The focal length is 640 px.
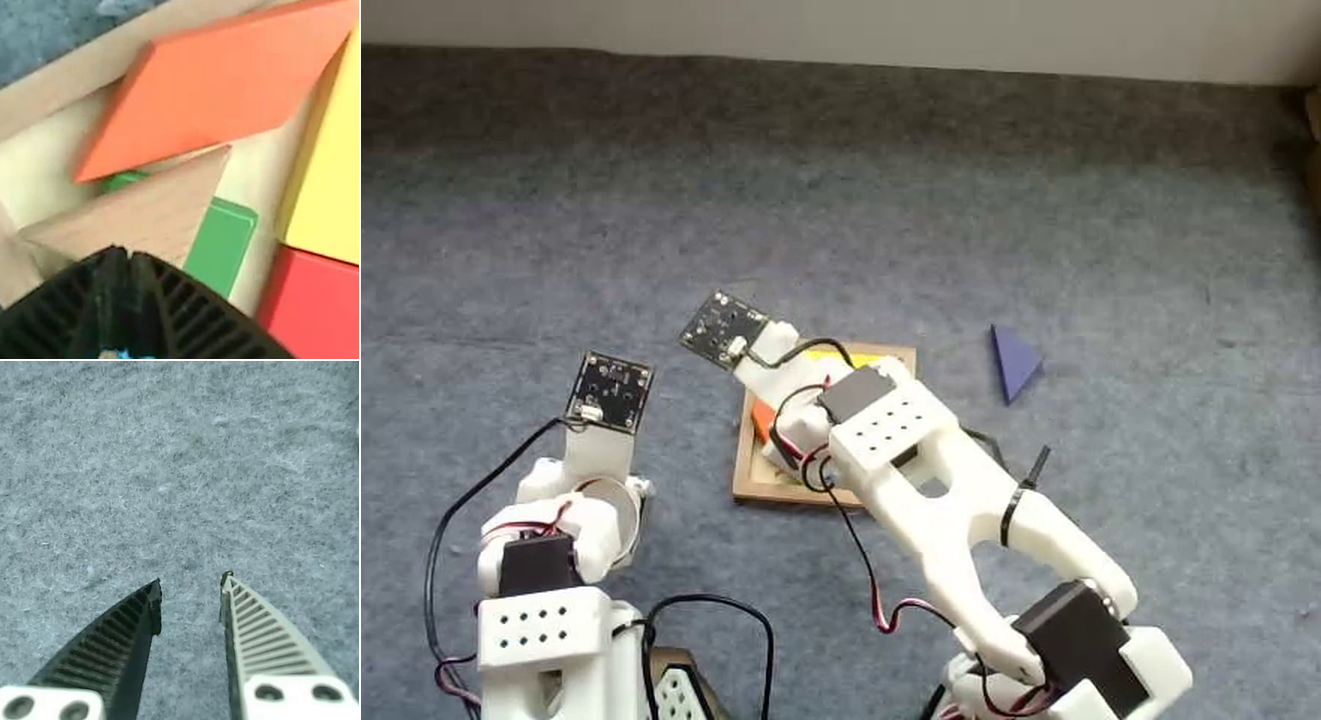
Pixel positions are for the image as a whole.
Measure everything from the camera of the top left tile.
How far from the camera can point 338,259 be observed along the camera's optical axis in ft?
0.494

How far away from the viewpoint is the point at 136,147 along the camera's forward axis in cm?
14.0

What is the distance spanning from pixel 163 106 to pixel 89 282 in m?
0.043

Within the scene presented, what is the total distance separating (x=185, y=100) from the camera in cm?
13.7

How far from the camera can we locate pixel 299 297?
15.0 cm

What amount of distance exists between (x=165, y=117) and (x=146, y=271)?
36 millimetres

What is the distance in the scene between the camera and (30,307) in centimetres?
10.3

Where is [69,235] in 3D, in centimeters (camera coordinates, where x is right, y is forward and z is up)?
(-2.2, 13.1, -1.1)

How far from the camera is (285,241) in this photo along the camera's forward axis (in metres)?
0.149

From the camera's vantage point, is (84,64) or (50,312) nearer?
(50,312)

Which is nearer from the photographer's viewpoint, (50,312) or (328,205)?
(50,312)

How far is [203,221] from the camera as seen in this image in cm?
14.5

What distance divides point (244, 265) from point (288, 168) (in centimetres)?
2.6

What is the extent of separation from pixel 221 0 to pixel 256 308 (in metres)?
0.073

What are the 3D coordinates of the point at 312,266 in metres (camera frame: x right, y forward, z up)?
(0.030, 0.149, -0.020)

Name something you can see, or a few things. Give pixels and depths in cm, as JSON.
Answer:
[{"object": "square wooden tray", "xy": [54, 84], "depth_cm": 13.6}]

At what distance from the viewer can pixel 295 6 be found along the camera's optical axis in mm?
137
